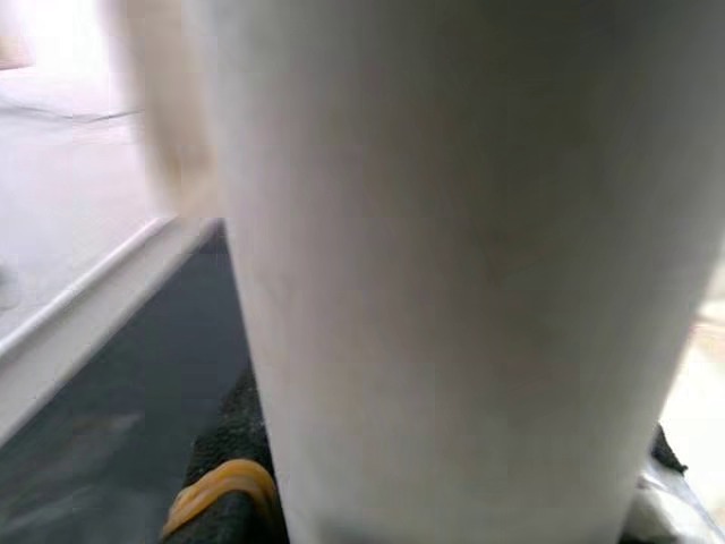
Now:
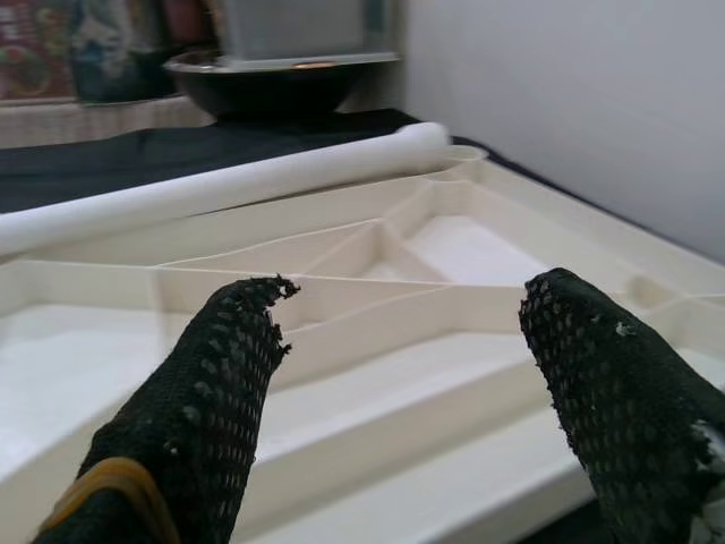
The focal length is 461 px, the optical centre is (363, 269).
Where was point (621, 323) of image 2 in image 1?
on the gripper
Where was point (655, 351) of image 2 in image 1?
on the gripper
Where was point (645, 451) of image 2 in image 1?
on the gripper
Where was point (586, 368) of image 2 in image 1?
on the gripper
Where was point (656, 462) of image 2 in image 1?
on the gripper
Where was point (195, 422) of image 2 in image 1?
on the gripper
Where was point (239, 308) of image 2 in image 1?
on the gripper
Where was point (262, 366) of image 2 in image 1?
on the gripper
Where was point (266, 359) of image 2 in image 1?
on the gripper
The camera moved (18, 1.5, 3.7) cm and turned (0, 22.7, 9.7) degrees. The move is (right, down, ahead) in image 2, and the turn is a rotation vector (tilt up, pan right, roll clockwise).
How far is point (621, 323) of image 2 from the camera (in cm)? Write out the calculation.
In image 1: it moves with the camera, so can't triangulate
Estimated depth ≈ 7.3 cm
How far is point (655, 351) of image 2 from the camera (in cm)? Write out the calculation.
In image 1: it moves with the camera, so can't triangulate
Estimated depth ≈ 6.8 cm
